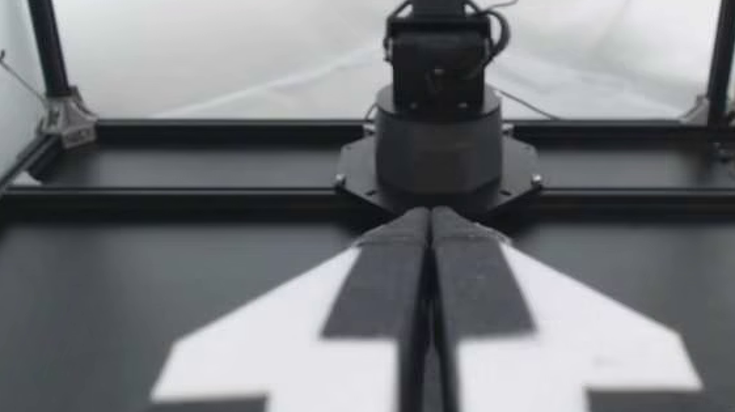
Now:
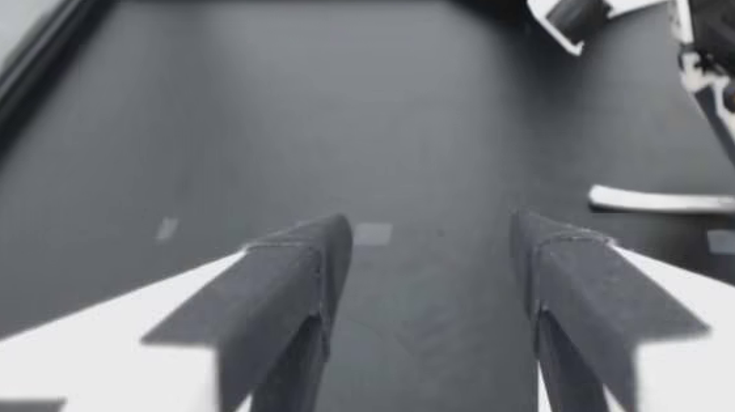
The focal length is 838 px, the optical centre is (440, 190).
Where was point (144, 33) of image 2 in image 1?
[33, 260]
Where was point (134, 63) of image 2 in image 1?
[19, 291]
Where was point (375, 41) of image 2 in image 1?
[267, 268]
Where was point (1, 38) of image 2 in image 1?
out of view
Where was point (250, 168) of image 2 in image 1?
[133, 398]
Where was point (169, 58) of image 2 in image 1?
[57, 285]
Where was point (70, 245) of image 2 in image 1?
out of view
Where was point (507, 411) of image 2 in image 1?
out of view
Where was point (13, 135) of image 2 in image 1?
out of view
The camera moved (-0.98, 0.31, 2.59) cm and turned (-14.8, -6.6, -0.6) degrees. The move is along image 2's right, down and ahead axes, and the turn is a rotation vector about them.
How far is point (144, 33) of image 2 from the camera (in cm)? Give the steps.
Match in image 1: (33, 260)
Lens distortion: small
With the camera's turn undone = (33, 260) rotated by (14.8, 6.6, 0.6) degrees = (143, 40)
Shift in y = 40 - 33 = 7 px, too small to triangulate
Estimated depth: about 72.3 cm
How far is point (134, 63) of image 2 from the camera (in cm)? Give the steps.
Match in image 1: (19, 291)
Lens distortion: small
With the camera's turn undone = (19, 291) rotated by (14.8, 6.6, 0.6) degrees = (133, 70)
Shift in y = 70 - 63 = 7 px, too small to triangulate
Estimated depth: about 68.9 cm
